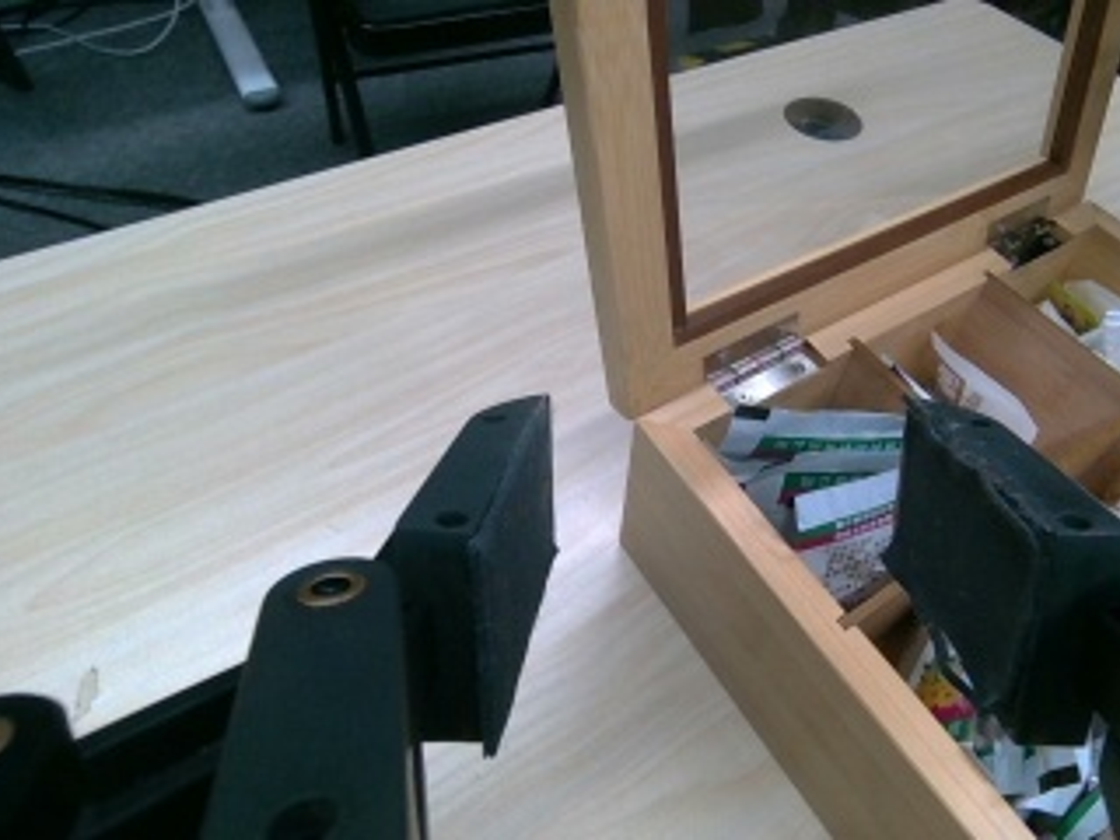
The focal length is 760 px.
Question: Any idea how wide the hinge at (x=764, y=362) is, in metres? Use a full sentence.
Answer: The hinge at (x=764, y=362) is roughly 0.019m across.

